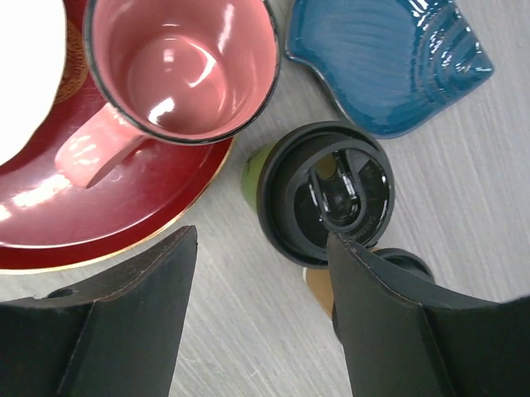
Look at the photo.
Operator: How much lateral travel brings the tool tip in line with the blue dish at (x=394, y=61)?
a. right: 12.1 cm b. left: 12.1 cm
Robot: a.
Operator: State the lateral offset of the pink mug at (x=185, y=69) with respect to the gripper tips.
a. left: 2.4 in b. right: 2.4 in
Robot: a.
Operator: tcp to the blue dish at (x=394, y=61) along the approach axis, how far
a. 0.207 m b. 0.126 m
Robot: a.
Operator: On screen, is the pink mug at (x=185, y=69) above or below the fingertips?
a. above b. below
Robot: a.
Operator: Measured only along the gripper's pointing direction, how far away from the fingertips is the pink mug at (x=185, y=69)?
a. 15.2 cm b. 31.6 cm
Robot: a.
